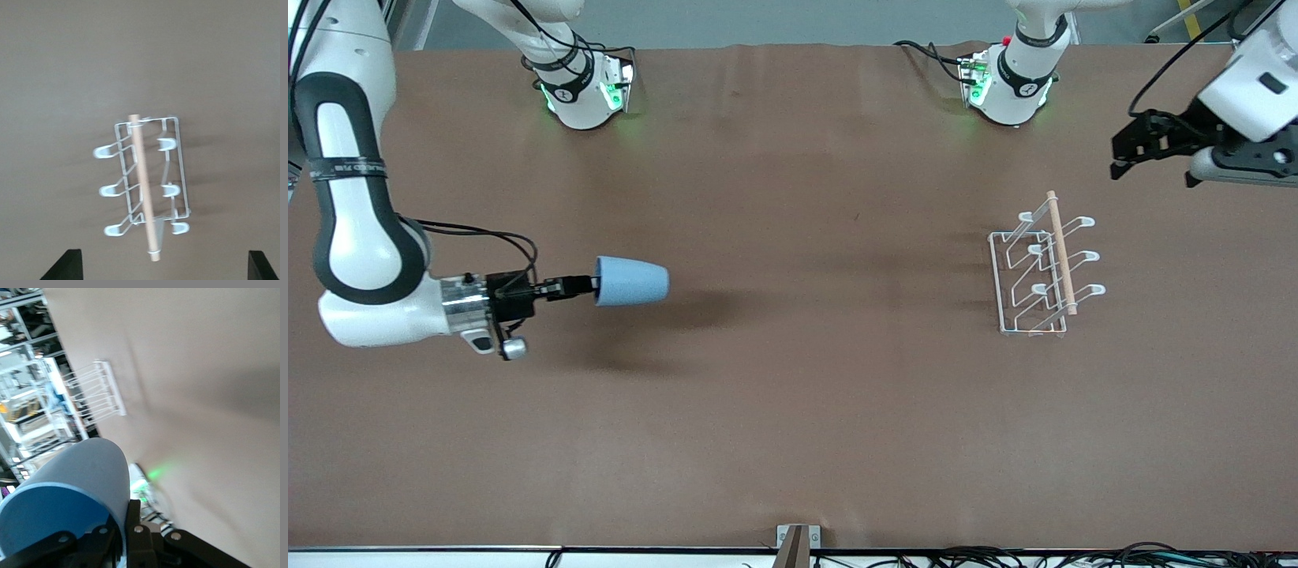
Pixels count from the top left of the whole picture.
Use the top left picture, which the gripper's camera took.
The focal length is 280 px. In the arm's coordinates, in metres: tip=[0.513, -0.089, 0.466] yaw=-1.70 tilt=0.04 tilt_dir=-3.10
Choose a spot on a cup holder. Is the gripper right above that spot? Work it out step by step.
Cup holder: pixel (170, 191)
Going straight down, the gripper lands at: (176, 161)
Error right in the image ~ -0.009 m
Error up in the image ~ -0.028 m
Image right, in the arm's axes = (cos(yaw), sin(yaw)) = (cos(-1.70), sin(-1.70)) = (-0.129, -0.992)
Image up, in the arm's axes = (-sin(yaw), cos(yaw)) = (0.992, -0.129)
Move = error right * image right + error up * image up = -0.009 * (-0.129, -0.992) + (-0.028) * (0.992, -0.129) = (-0.027, 0.013) m
Target = tip + move = (0.513, -0.089) + (-0.027, 0.013) = (0.486, -0.076) m
Length of the move = sqrt((-0.027)**2 + 0.013**2) = 0.030 m
Lined up (within 0.02 m)? 0.030 >= 0.02, so no
